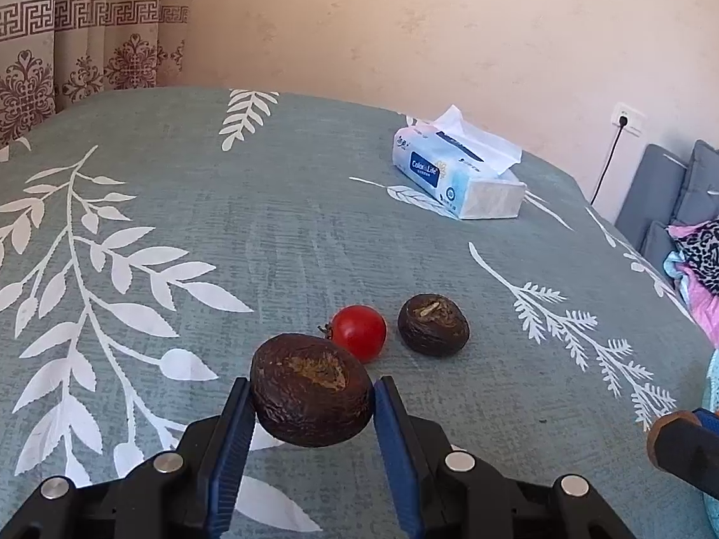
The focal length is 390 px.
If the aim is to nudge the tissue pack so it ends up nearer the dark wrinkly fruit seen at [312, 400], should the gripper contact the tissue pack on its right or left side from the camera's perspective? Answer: Right
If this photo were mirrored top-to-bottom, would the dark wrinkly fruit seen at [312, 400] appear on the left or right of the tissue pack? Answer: Left
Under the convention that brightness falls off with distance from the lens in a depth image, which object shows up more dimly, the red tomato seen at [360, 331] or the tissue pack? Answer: The tissue pack
